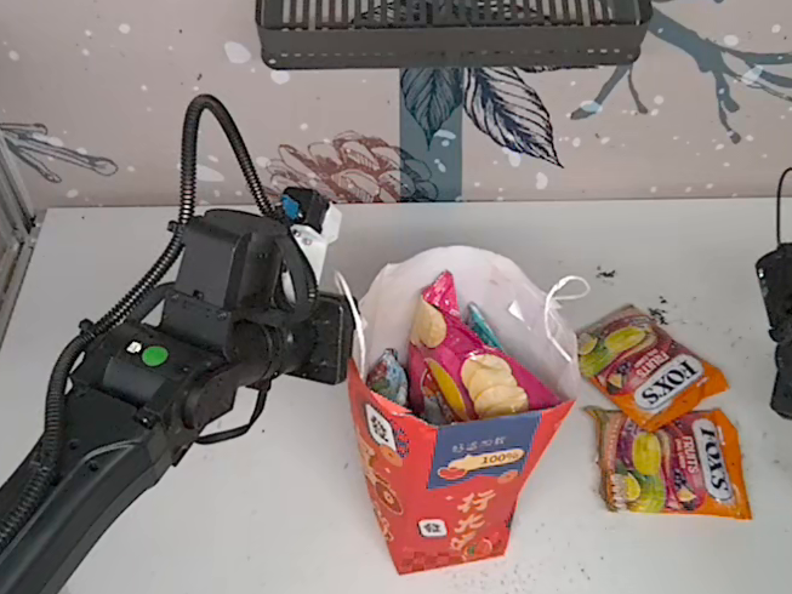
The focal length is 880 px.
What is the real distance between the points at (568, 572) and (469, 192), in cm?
55.9
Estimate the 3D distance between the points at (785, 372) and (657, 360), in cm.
28.9
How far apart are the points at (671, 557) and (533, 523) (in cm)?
14.6
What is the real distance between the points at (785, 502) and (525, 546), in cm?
28.7
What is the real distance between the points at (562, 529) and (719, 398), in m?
0.255
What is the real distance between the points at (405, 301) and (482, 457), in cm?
19.1
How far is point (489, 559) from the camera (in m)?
0.907
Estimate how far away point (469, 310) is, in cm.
89.9
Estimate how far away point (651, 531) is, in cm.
92.9
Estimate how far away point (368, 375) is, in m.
0.954
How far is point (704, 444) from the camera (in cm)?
96.1
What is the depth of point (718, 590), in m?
0.904
